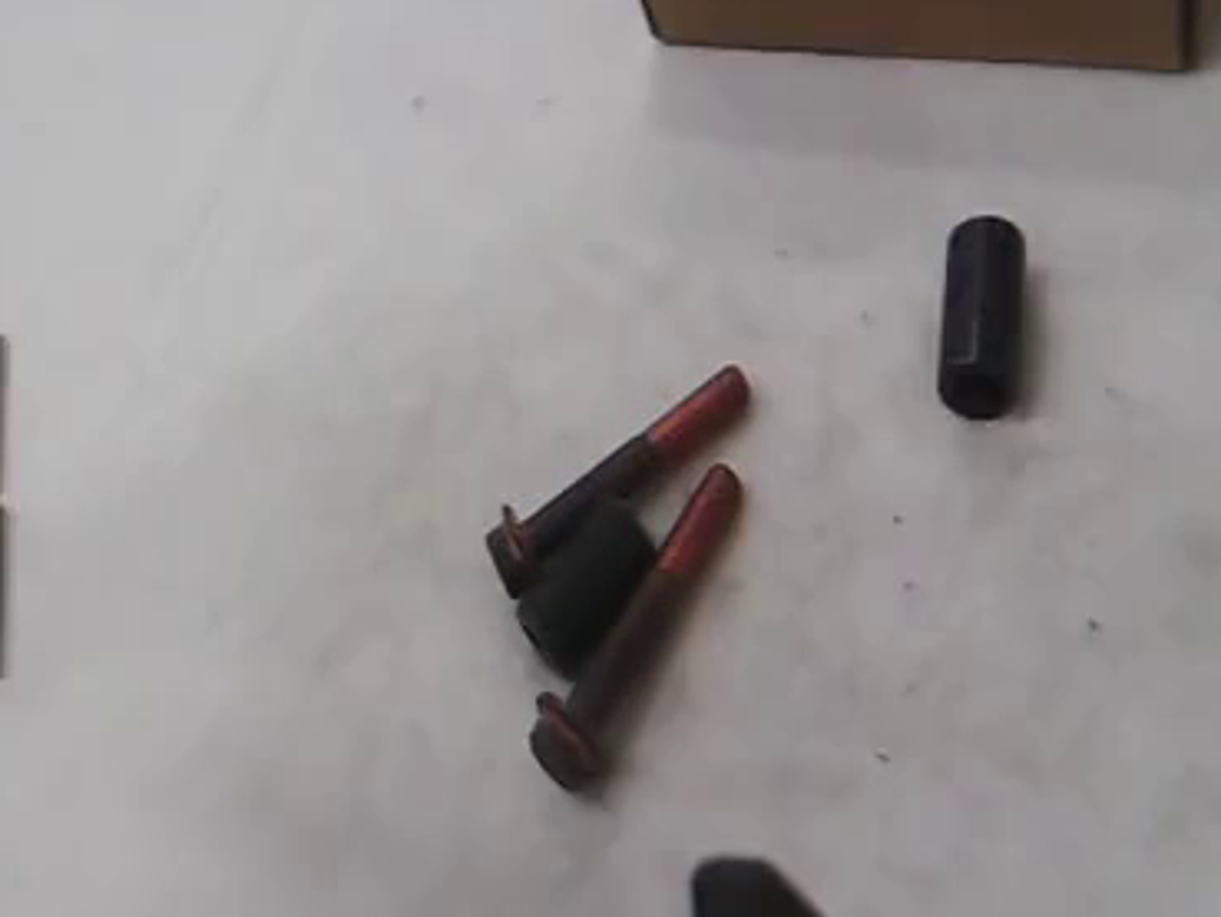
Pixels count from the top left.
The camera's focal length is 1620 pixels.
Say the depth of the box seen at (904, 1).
Around 38.1 centimetres.
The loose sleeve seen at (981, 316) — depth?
Around 33.7 centimetres.
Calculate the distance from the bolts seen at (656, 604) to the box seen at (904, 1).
Around 15.5 centimetres.
